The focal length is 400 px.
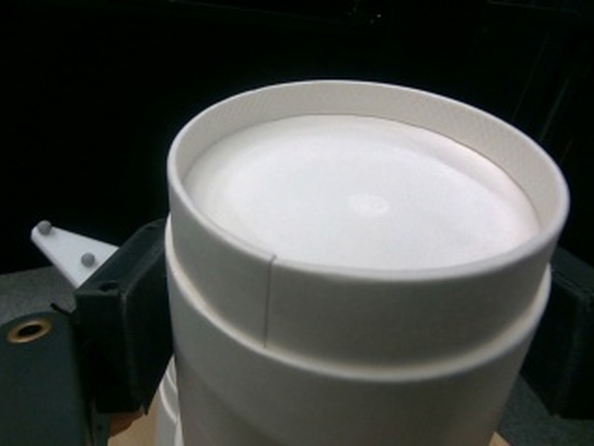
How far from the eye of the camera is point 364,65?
1355 millimetres

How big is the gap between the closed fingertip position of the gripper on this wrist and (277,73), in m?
1.221

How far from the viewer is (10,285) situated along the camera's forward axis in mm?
1213

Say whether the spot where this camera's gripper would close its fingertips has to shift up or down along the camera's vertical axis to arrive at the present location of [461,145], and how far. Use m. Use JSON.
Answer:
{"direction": "up", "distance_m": 0.023}

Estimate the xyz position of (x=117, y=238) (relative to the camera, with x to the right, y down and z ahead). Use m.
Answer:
(-0.578, 0.051, 1.289)

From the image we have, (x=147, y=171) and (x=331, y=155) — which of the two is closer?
(x=331, y=155)

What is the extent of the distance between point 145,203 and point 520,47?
4.183 ft

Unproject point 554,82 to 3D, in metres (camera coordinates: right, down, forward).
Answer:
(1.099, -0.600, 1.730)

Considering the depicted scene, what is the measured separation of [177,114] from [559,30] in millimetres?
1138

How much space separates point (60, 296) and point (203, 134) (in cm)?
133.7

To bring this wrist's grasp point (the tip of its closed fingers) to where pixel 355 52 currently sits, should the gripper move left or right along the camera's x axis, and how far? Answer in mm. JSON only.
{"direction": "right", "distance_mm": 183}

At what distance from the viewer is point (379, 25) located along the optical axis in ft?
4.293

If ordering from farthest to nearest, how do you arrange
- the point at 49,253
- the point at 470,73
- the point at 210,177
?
the point at 470,73 > the point at 49,253 > the point at 210,177

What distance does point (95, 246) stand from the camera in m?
0.210

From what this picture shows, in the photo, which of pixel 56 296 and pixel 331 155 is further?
pixel 56 296

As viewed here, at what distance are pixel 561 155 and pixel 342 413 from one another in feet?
6.940

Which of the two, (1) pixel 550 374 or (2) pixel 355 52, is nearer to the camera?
(1) pixel 550 374

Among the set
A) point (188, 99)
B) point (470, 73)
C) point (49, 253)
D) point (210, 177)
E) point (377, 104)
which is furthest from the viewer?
point (470, 73)

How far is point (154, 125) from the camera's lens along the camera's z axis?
115.7cm

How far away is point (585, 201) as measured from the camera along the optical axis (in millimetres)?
1647

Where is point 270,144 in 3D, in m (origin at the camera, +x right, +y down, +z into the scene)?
(-0.006, -0.017, 0.086)

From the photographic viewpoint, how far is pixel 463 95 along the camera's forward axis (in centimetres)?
146.7

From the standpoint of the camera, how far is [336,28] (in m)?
1.232

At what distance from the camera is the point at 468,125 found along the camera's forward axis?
0.087 m

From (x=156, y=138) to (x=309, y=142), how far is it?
1.192 m

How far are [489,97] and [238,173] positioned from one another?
1.508m

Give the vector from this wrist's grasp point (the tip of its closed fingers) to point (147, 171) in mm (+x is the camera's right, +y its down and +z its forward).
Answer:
(-463, -162, 1108)
